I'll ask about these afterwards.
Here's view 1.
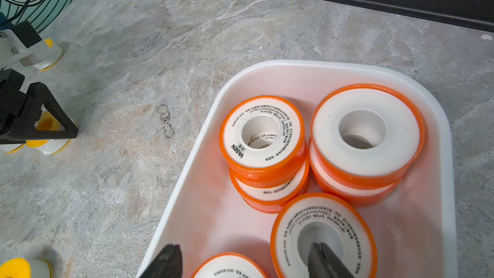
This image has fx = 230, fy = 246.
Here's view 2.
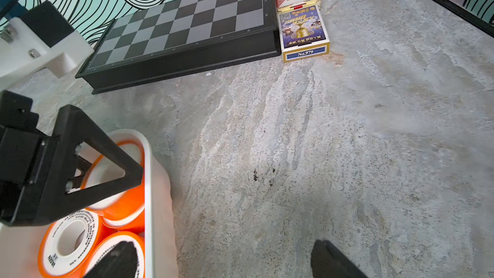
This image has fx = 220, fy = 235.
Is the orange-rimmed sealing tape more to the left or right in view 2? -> Left
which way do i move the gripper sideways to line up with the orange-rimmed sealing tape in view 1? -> Right
